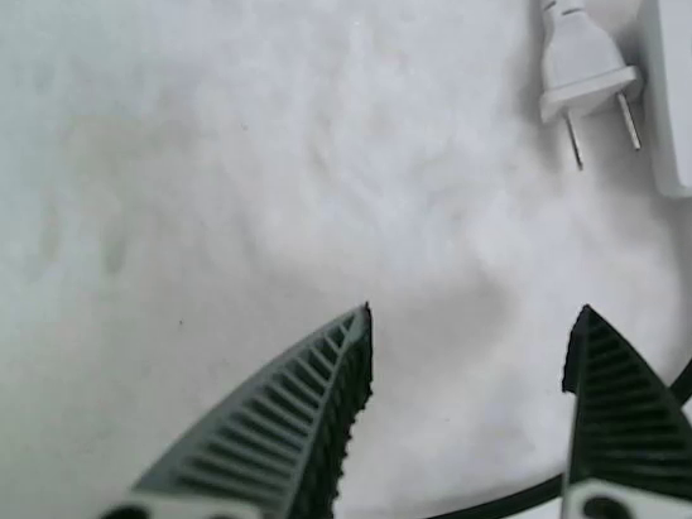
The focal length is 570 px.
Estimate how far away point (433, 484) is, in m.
0.14
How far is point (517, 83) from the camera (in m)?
0.14
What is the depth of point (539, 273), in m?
0.14
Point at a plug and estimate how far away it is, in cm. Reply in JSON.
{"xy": [587, 76], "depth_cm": 12.9}
